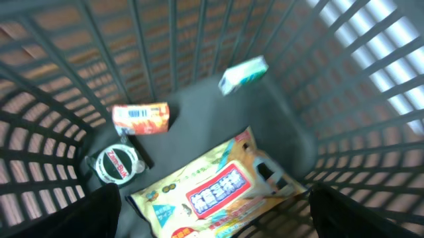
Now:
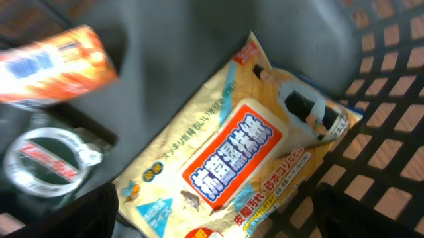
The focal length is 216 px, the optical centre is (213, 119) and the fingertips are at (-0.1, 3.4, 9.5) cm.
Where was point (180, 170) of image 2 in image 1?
[185, 191]
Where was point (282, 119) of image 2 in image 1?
[252, 177]
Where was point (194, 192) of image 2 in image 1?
[190, 206]
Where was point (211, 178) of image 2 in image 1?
[202, 201]
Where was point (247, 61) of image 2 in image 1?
[240, 141]
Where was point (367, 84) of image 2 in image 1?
[316, 174]
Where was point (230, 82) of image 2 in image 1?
[228, 149]
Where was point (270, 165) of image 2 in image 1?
[239, 202]
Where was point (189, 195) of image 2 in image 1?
[186, 207]
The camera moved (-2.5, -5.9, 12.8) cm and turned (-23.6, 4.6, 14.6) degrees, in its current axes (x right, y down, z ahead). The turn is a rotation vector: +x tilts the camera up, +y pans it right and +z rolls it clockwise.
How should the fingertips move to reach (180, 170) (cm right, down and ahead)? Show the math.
Match in image 1: (185, 191)
Lens distortion: small
With the camera's turn undone = (185, 191) rotated by (23.6, -4.6, -14.6) degrees = (176, 107)
Parallax in y = 107 − 170 = -63 px
Pixels from centre = 107 − 119 = -12 px
Depth = (focal length × move down − pixels from centre × move ahead) / parallax = (216 × (-5.9) − (-12) × 12.8) / (-63) = (-1274.4 − (-153.6)) / (-63) = -1120.8 / (-63) = 17.8 cm
Right of the camera = (x − centre x) × depth / focal length = (180 − 213) × 17.8 / 216 = -2.7 cm
Down from the camera = (y − centre y) × depth / focal length = (170 − 119) × 17.8 / 216 = 4.2 cm
From the fingertips = (right, down, depth) − fingertips = (-2.7, 4.2, 17.8) − (-0.1, 3.4, 9.5) = (-2.6, 0.8, 8.3) cm
Between the fingers? no
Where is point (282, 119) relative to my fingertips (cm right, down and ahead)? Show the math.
Match in image 1: (252, 177)
Lens distortion: small
With the camera's turn undone = (252, 177) rotated by (23.6, -4.6, -14.6) degrees = (236, 78)
Parallax in x = 236 − 282 = -46 px
Pixels from centre = 236 − 213 = 23 px
Depth = (focal length × move right − pixels from centre × move ahead) / parallax = (216 × (-2.5) − 23 × 12.8) / (-46) = (-540 − 294.4) / (-46) = -834.4 / (-46) = 18.1 cm
Right of the camera = (x − centre x) × depth / focal length = (282 − 213) × 18.1 / 216 = 5.8 cm
Down from the camera = (y − centre y) × depth / focal length = (119 − 119) × 18.1 / 216 = 0.0 cm
From the fingertips = (right, down, depth) − fingertips = (5.8, 0.0, 18.1) − (-0.1, 3.4, 9.5) = (5.9, -3.4, 8.6) cm
Between the fingers? no
